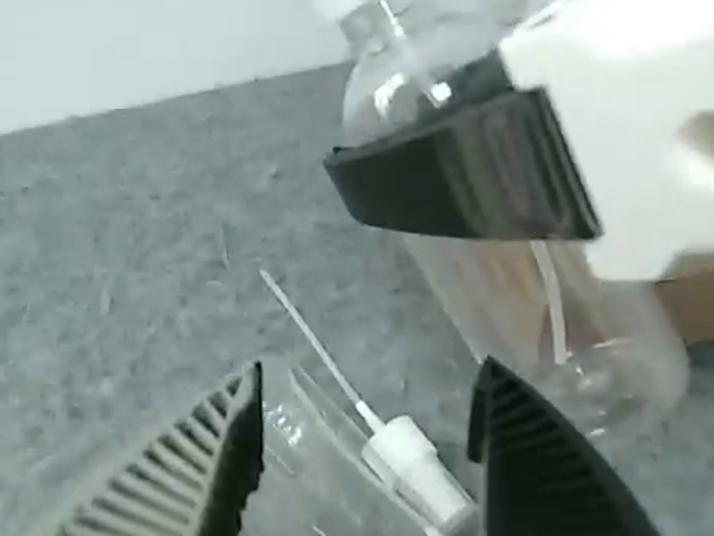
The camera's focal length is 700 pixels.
The picture puts point (x=72, y=355) at a depth of 12 inches.
From the camera's viewpoint, the farther of point (x=199, y=188) and point (x=694, y=311) is point (x=199, y=188).
By my estimate, point (x=222, y=469) is 4 inches from the camera.
Measured from the camera, point (x=56, y=6) is 17 inches away.
